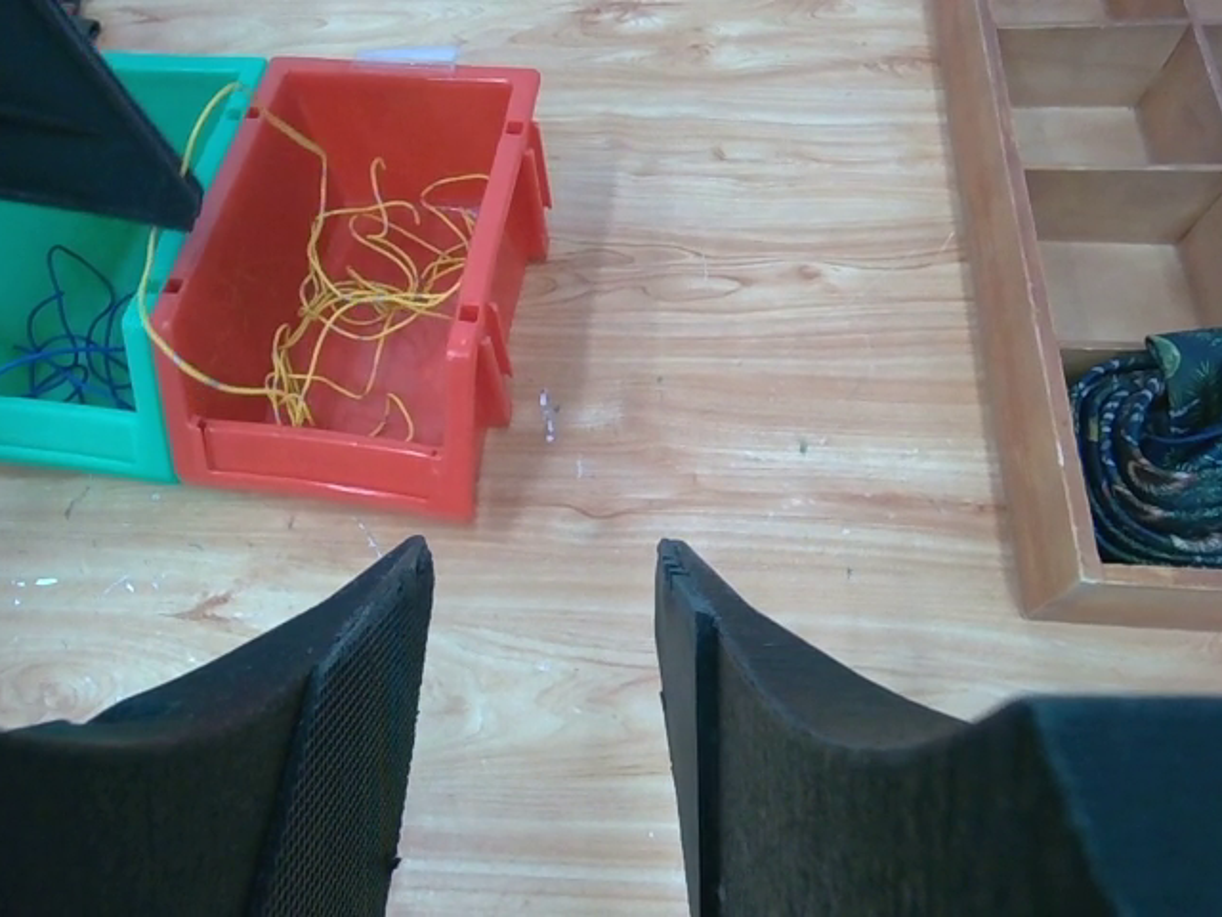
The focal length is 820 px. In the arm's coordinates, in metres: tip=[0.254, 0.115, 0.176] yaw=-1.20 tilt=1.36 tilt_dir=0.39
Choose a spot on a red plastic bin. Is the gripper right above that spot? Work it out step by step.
Red plastic bin: pixel (436, 119)
Where the gripper would land: (609, 723)
Error right in the picture ≈ -0.067 m
Error up in the picture ≈ 0.243 m
Picture right, in the arm's axes = (cos(yaw), sin(yaw)) = (cos(-1.20), sin(-1.20)) = (0.362, -0.932)
Picture up, in the arm's axes = (-sin(yaw), cos(yaw)) = (0.932, 0.362)
Move = error right × picture right + error up × picture up = -0.067 × (0.362, -0.932) + 0.243 × (0.932, 0.362) = (0.202, 0.150) m
Target = tip + move = (0.254, 0.115) + (0.202, 0.150) = (0.456, 0.265) m
Length of the move = √(0.202² + 0.150²) = 0.252 m
Lined up (within 0.02 m)? 0.252 ≥ 0.02, so no
